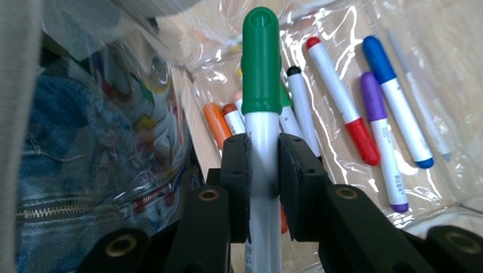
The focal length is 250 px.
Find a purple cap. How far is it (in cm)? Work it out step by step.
Location: (373, 99)
Endpoints: (366, 73), (378, 119)
Span in the image = √((378 - 366)² + (119 - 73)²) = 48 px
Real span ≈ 4.5 cm
Depth = focal length × real span / span in the image = 250 × 4.5 / 48 = 23.4 cm
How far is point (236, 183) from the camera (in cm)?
7.5
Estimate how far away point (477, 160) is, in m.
0.236
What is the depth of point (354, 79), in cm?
24.5
